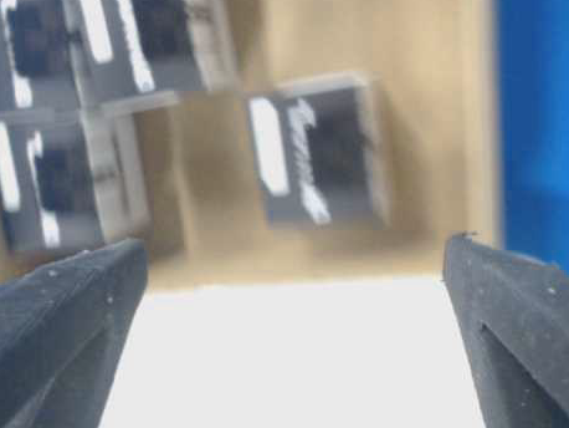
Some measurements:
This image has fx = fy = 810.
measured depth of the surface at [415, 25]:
36.9 cm
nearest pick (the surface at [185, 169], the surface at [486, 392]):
the surface at [486, 392]
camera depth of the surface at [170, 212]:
41.3 cm
